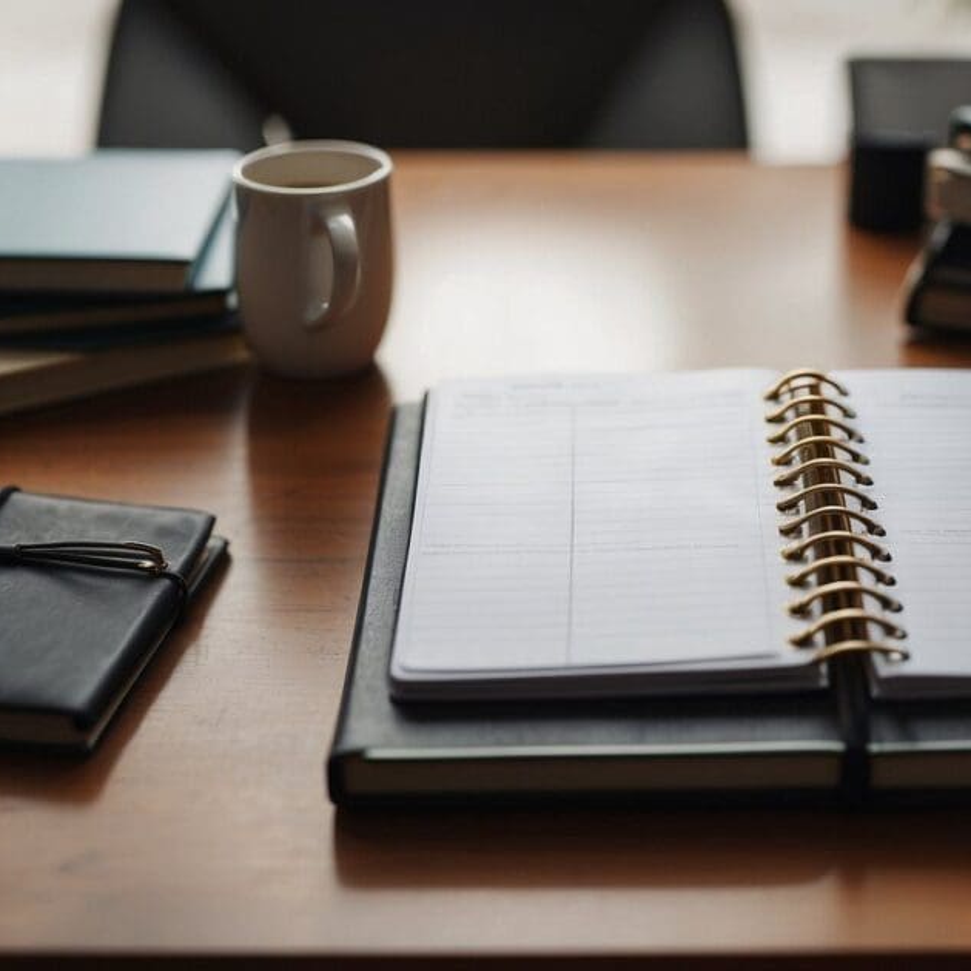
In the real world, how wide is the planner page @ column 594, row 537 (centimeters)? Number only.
13.9
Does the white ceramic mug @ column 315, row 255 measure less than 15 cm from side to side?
yes
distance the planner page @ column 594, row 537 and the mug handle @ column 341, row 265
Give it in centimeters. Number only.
20.8
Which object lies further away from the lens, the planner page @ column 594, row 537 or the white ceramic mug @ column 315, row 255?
white ceramic mug
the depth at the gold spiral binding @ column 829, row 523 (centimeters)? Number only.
83.3
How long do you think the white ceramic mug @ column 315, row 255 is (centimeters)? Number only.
10.3
